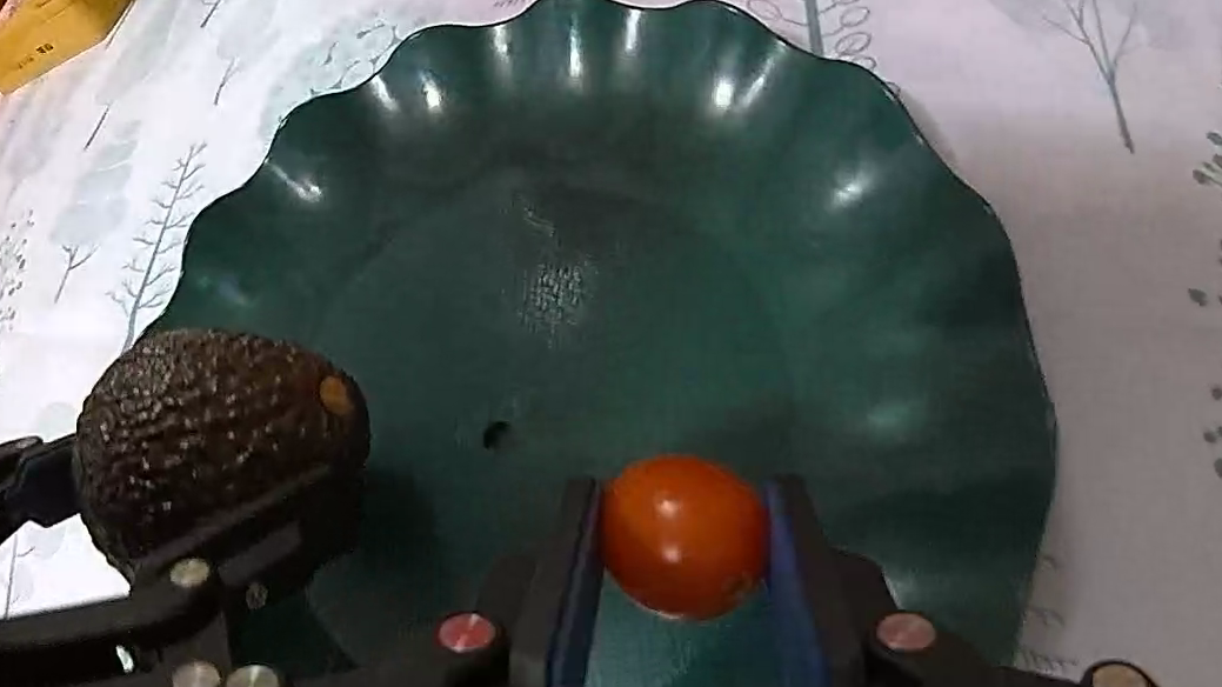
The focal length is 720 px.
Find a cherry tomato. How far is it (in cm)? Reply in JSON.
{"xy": [681, 531], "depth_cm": 10.6}
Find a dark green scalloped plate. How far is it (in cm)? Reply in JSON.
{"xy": [591, 234], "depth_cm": 18.2}
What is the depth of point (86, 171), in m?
0.268
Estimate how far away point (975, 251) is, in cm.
14.1
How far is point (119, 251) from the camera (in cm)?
23.5
